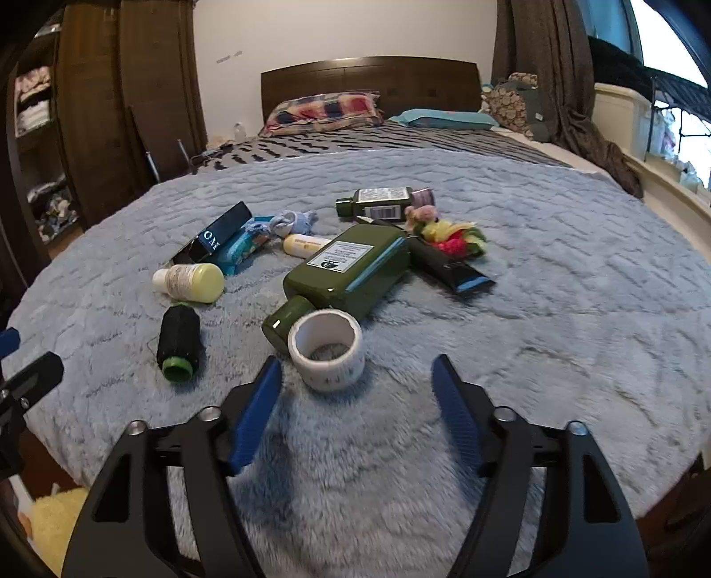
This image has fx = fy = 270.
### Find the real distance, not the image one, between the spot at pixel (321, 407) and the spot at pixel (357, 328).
1.6 inches

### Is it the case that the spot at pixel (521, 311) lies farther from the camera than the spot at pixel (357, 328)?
yep

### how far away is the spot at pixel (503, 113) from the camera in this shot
47.5 inches

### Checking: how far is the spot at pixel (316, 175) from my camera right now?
18.0 inches

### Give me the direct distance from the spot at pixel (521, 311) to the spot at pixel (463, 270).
1.9 inches

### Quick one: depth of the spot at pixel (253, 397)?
3.3 inches

